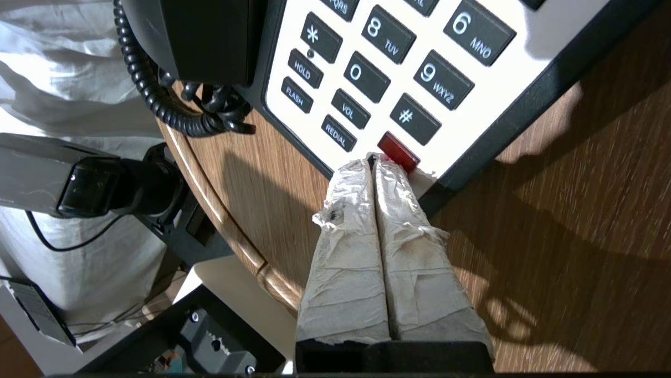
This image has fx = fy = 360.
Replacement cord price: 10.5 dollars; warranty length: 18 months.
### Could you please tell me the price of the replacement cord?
The replacement cord costs 10.5 dollars.

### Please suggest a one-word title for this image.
Telephone

### What is the depth value of the red button at (x=398, y=150), in centimeters?
11.4 cm

### Nearer to camera: the point at (x=110, y=271), or the point at (x=659, y=78)?
The point at (x=659, y=78)

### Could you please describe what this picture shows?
A gripper with tape-wrapped fingers is reaching toward a red button on a large-button telephone that sits on a wood-grain surface.

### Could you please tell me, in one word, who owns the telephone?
Unknown

